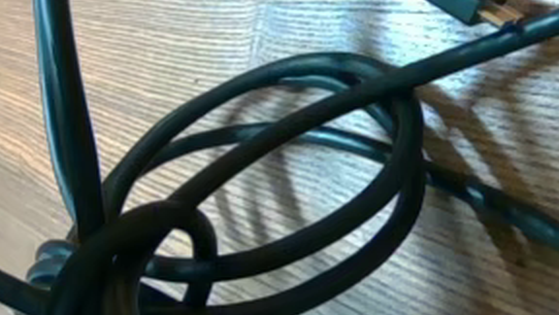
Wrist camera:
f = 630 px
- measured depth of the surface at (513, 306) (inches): 5.7
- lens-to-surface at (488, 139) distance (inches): 5.9
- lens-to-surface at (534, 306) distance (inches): 5.5
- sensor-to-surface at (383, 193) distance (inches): 5.3
